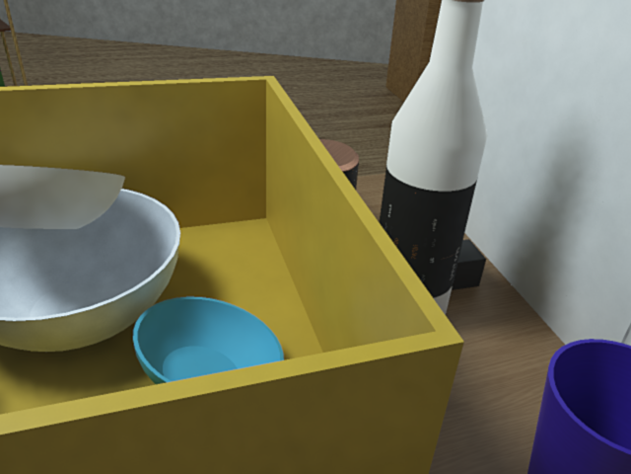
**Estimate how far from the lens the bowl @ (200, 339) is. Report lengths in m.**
0.48 m

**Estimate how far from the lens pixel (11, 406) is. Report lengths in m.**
0.43 m

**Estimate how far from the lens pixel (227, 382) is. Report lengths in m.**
0.24 m

